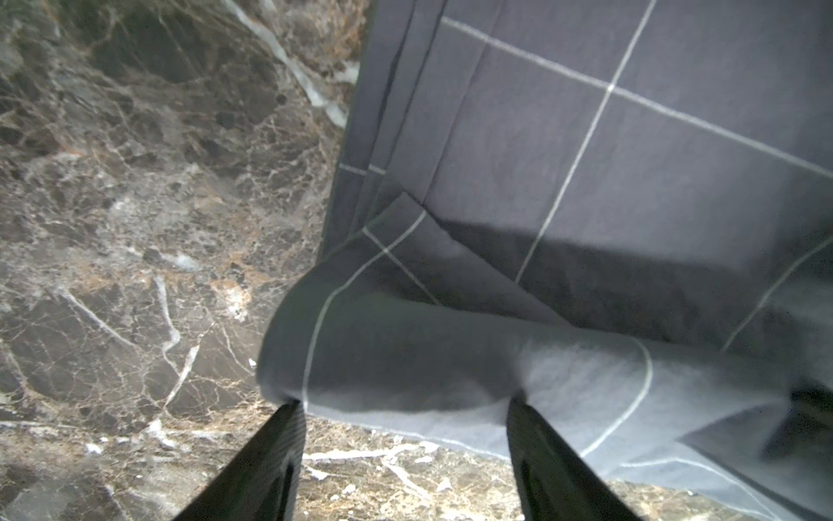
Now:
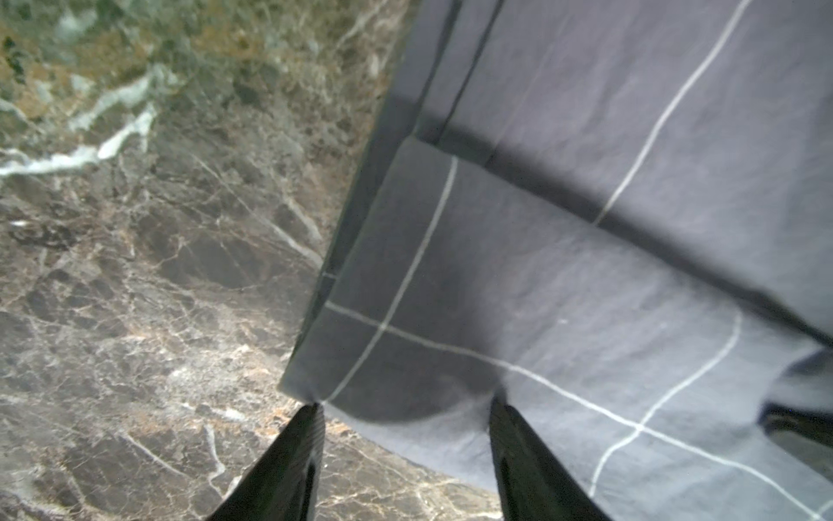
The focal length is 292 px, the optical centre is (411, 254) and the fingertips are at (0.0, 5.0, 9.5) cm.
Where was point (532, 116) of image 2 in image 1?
out of view
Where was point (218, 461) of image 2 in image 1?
[171, 326]
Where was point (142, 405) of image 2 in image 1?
[82, 251]
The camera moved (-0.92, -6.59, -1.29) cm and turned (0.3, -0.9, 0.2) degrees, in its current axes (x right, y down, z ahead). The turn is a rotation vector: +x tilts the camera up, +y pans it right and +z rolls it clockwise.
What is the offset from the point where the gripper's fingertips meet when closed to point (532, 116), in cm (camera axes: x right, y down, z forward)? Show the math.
Same point in image 1: out of view, so can't triangulate
Depth ≈ 7.8 cm
Right of the camera ≈ 3.2 cm
Down from the camera ≈ -3.5 cm
Offset = (right, down, depth) - fingertips = (3.2, -3.5, 7.8) - (0.0, 5.0, 9.5) = (3.2, -8.5, -1.7) cm
If I closed now, would that point be between the fingertips? no
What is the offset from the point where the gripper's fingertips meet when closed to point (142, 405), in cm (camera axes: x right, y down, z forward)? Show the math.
Same point in image 1: (82, 251)
Lens distortion: small
With the camera's turn undone = (82, 251) rotated by (-0.3, 0.9, -0.2) degrees = (92, 254)
Parallax in y = 254 - 405 = -151 px
Pixels from centre = 254 - 254 = 0 px
Depth = (focal length * move down - pixels from centre * move ahead) / parallax = (292 * (-6.59) - 0 * (-1.29)) / (-151) = (-1924.28 - 0) / (-151) = -1924.28 / (-151) = 12.7 cm
Right of the camera ≈ -11.7 cm
Down from the camera ≈ 6.2 cm
Offset = (right, down, depth) - fingertips = (-11.7, 6.2, 12.7) - (0.0, 5.0, 9.5) = (-11.7, 1.2, 3.2) cm
If I closed now, would that point be between the fingertips? no
